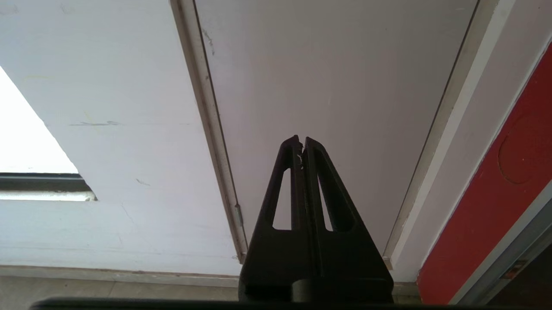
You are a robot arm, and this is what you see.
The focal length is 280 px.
<question>How far would I have to move to get from the spot at pixel (73,282) to the spot at pixel (397,51) in a straight line?
A: 317.9 centimetres
B: 72.3 centimetres
C: 34.5 centimetres
D: 151.6 centimetres</question>
<answer>D</answer>
<question>what is the distance from camera to the spot at pixel (161,193) minus the distance to the spot at pixel (197,131)
A: 3.7 centimetres
B: 9.7 centimetres
C: 6.0 centimetres
D: 15.7 centimetres</question>
<answer>D</answer>
<question>How far is the spot at pixel (73,282) from where the picture was taken?
A: 121.9 centimetres
B: 187.0 centimetres</question>
<answer>A</answer>
<question>Find the real distance, not the image one, between the spot at pixel (165,167) and the spot at pixel (528,171).
A: 45.8 centimetres
B: 81.3 centimetres
C: 144.3 centimetres</question>
<answer>B</answer>
